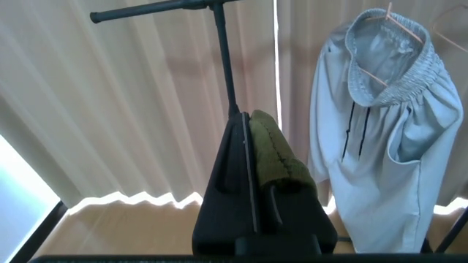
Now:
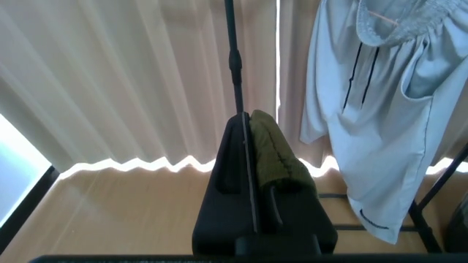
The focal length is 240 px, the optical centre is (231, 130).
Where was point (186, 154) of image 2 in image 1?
[191, 190]
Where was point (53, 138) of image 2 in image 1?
[65, 172]
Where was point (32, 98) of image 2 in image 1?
[49, 137]
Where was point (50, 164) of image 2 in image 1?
[59, 199]
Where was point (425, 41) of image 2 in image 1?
[408, 107]
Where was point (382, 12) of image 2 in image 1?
[374, 72]
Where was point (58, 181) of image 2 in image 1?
[66, 217]
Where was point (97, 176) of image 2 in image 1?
[105, 210]
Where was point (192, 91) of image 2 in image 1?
[197, 132]
